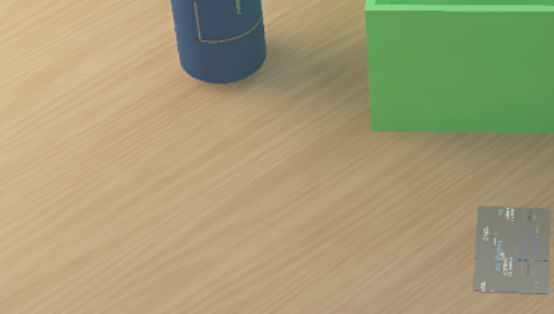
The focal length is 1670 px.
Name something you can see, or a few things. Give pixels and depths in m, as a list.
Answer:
- card (512,250): 1.208 m

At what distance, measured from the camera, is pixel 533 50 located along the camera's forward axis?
124.3cm

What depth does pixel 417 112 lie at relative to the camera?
4.255 feet

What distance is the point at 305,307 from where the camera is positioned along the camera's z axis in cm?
118.4

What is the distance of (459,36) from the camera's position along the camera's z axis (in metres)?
1.241

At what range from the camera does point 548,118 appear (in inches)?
50.70

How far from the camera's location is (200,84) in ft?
4.502
